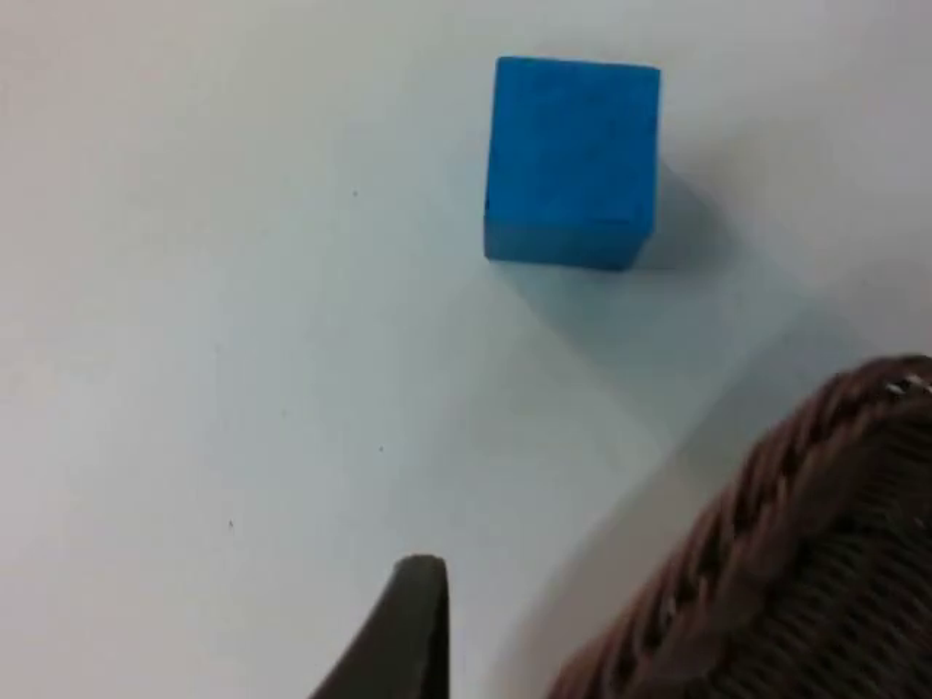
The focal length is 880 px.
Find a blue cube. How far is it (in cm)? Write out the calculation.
Location: (571, 190)
Edge pixels: (565, 264), (581, 62)
Apparent size = √((581 − 565)² + (264 − 62)²) = 203 px
Physical size ≈ 6.3 cm
Depth = focal length × physical size / apparent size = 880 × 6.3 / 203 = 27.3 cm
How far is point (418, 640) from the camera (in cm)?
9.1
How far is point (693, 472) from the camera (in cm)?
29.4
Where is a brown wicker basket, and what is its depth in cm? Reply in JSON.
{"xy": [794, 593], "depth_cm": 27.3}
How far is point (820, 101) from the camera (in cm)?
30.9
